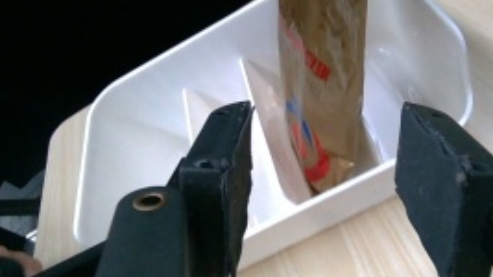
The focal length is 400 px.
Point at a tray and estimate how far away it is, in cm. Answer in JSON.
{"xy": [216, 71], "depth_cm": 31.1}
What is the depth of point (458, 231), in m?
0.07
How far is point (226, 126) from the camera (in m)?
0.09
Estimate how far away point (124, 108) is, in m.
0.31
